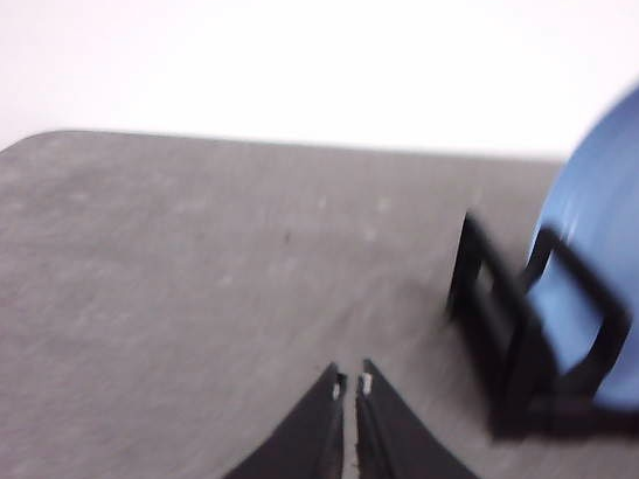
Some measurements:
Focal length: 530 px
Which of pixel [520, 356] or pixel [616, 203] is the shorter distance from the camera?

Looks like pixel [520, 356].

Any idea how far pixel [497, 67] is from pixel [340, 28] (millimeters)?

About 206 mm.

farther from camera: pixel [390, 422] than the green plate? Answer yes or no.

I can't spot any green plate.

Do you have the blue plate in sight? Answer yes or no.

yes

